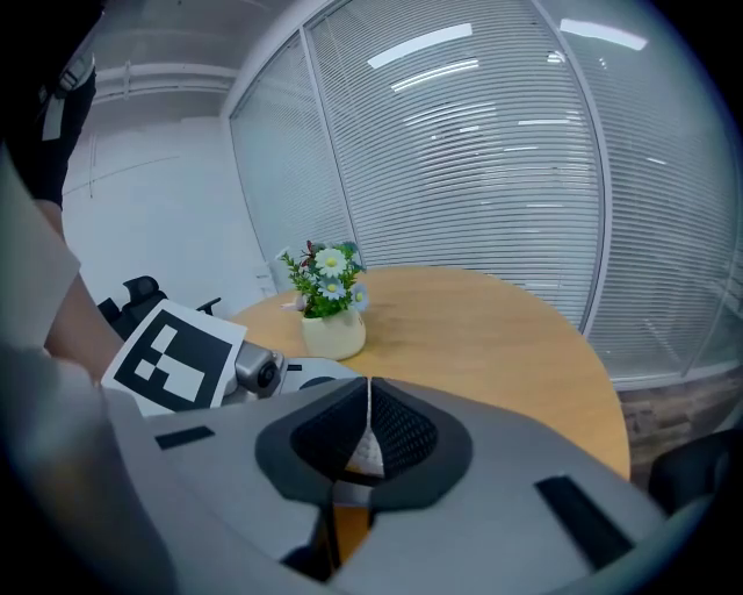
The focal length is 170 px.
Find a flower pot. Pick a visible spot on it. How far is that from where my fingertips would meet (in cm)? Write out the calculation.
Where the fingertips would meet: at (361, 375), depth ≈ 10.7 cm
Flower pot: at (339, 335), depth ≈ 25.8 cm
Forward = object depth - fingertip depth = 25.8 - 10.7 = 15.1 cm
Right of the fingertips ≈ -4.2 cm
Down from the fingertips ≈ 1.1 cm
Straight-line distance = √(forward² + right² + down²) = √(15.1² + (-4.2)² + 1.1²) = 15.7 cm
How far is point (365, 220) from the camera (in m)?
0.842
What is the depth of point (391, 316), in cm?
36.5
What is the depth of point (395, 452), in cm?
7.2
